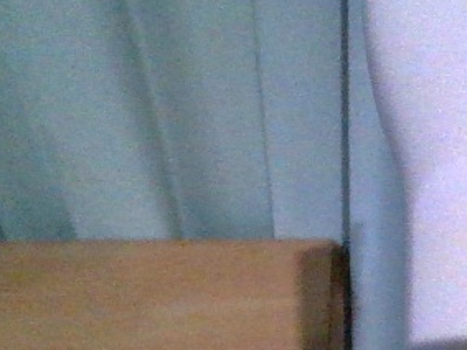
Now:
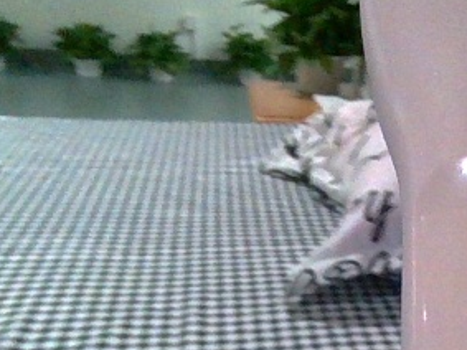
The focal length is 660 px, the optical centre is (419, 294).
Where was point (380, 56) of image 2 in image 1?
moved
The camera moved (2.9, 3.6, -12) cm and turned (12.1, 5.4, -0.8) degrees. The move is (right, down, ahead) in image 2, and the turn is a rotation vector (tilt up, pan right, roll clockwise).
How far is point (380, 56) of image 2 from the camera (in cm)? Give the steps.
In image 1: it moved, so can't triangulate
Depth ≈ 11.6 cm
